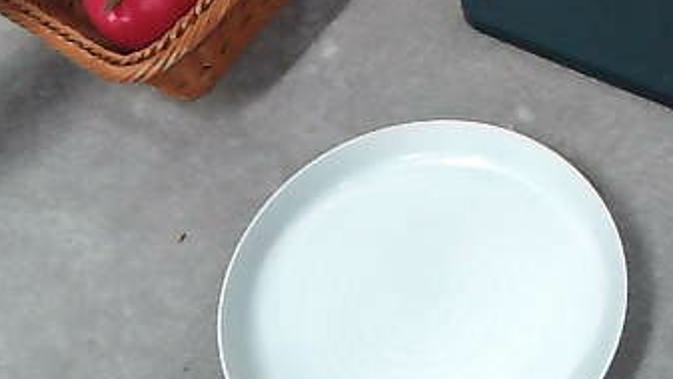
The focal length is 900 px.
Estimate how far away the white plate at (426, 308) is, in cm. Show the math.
Real span ≈ 18.3 cm
Edges: (218, 308), (626, 308)
Span in the image = 626 − 218 = 408 px
Distance from the camera = focal length × real span / span in the image = 900 × 18.3 / 408 = 40.4 cm
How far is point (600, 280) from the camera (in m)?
0.385
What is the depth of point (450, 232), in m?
0.422
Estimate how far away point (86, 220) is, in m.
0.504
